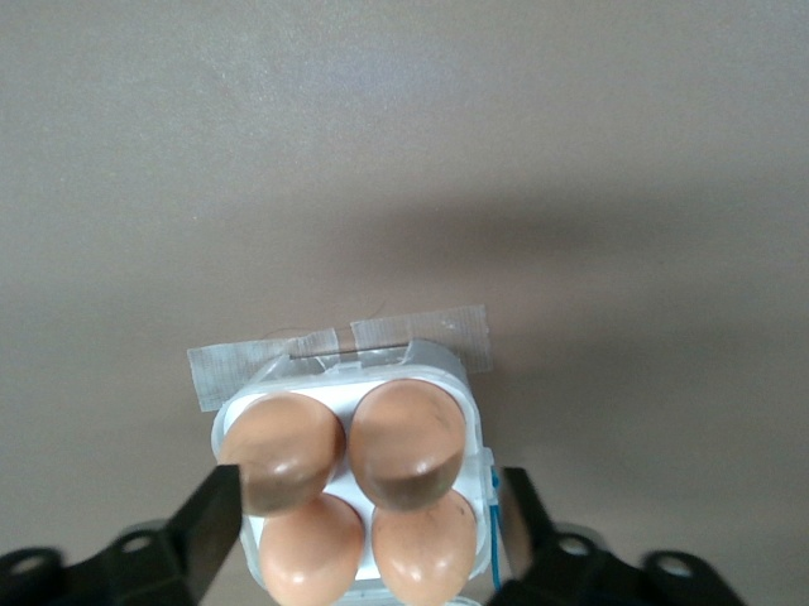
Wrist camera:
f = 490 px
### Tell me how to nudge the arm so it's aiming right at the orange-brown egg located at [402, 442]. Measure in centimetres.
0.9 cm to the right / 1.8 cm up

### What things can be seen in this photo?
Four brown eggs in a pale plastic carton, strips of tape, a plain grey-brown surface and two black gripper fingers.

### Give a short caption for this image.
Brown eggs in a carton between gripper fingers

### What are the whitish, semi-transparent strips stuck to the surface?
Pieces of tape

